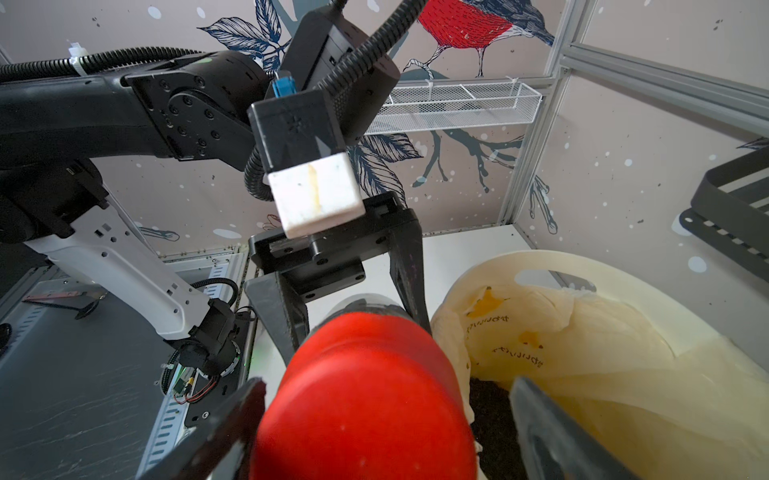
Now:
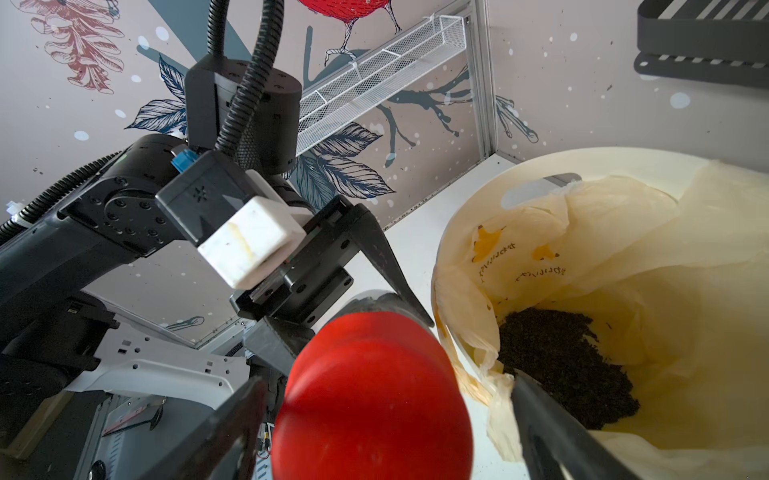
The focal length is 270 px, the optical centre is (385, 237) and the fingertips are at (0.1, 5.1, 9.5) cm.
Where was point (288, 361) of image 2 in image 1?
[281, 327]
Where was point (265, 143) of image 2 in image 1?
[348, 111]
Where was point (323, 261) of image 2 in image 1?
[353, 245]
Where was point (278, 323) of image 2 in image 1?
[284, 285]
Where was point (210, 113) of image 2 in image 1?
[309, 59]
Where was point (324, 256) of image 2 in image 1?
[357, 242]
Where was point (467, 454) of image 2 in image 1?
out of view
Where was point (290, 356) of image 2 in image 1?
[285, 322]
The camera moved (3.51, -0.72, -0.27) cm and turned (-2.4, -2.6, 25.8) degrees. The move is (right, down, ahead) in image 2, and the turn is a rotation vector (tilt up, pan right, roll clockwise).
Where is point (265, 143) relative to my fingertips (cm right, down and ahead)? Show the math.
In image 1: (348, 111)
Lens distortion: small, but non-square pixels can throw off triangulation
Depth ≈ 19.1 cm
Right of the camera ≈ -8.5 cm
Down from the camera ≈ -6.2 cm
Offset = (right, down, depth) - fingertips = (-8.5, -6.2, 19.1) - (0.1, 5.1, 9.5) = (-8.6, -11.3, 9.6) cm
Would the fingertips close on that exact spot? no
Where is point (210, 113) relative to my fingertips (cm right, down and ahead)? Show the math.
In image 1: (309, 59)
Lens distortion: small, but non-square pixels can throw off triangulation
Depth ≈ 18.0 cm
Right of the camera ≈ -11.8 cm
Down from the camera ≈ -7.7 cm
Offset = (right, down, depth) - fingertips = (-11.8, -7.7, 18.0) - (0.1, 5.1, 9.5) = (-11.9, -12.8, 8.5) cm
Would the fingertips close on that exact spot? no
